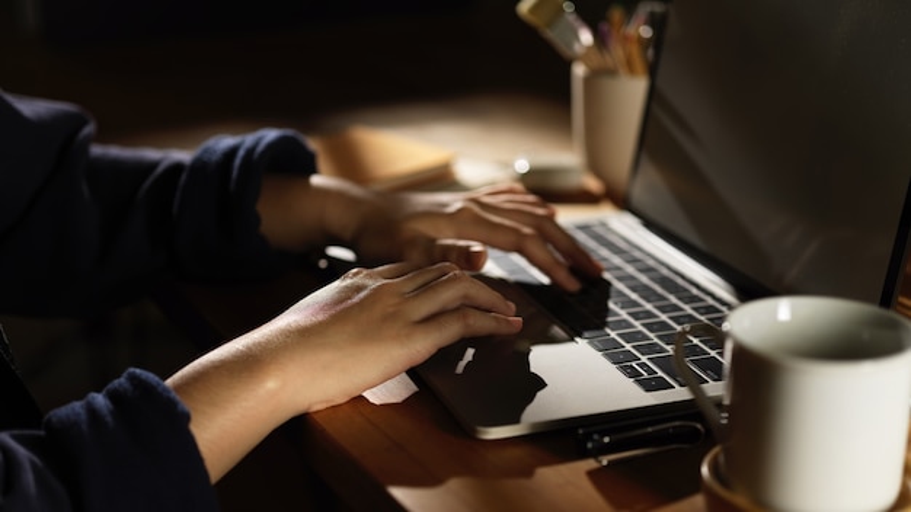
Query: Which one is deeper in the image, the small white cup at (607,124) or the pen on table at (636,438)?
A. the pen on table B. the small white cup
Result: B.
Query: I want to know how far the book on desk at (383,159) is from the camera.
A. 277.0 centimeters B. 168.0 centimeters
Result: B.
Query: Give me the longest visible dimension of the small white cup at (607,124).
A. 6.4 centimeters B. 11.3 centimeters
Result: B.
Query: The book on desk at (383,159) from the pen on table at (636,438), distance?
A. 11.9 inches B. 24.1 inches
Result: B.
